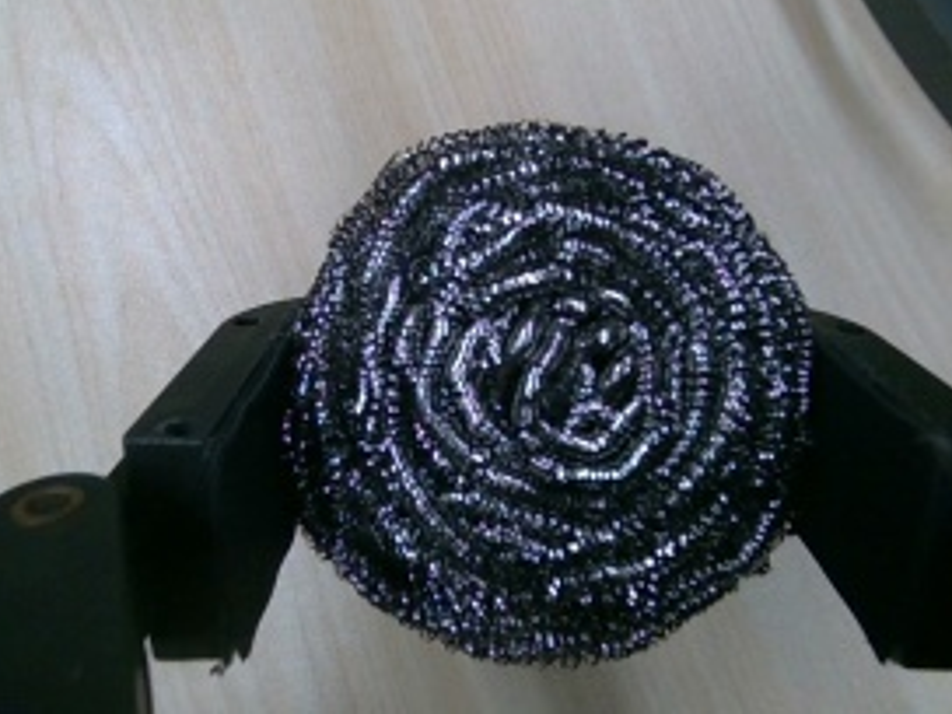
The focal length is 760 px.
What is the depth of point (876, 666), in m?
0.153
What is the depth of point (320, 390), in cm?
8.3
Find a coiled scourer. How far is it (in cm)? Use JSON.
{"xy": [540, 435], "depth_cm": 8.0}
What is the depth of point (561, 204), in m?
0.081
